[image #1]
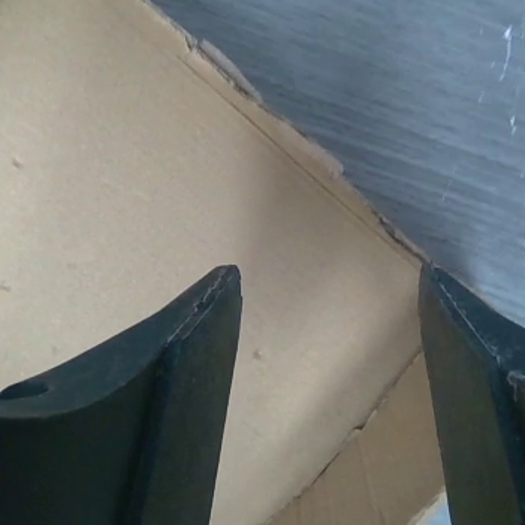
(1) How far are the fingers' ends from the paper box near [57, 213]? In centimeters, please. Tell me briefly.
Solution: 12.0 cm from the fingertips.
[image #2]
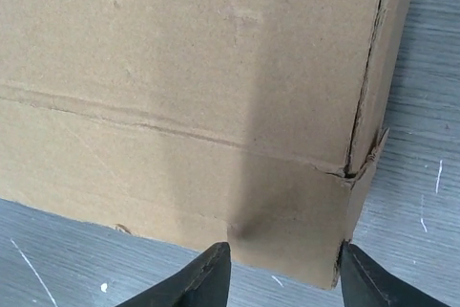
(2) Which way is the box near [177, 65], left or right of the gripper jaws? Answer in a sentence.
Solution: The answer is left.
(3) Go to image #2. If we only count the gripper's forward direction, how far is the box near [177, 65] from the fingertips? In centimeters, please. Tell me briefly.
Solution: 4.0 cm ahead.
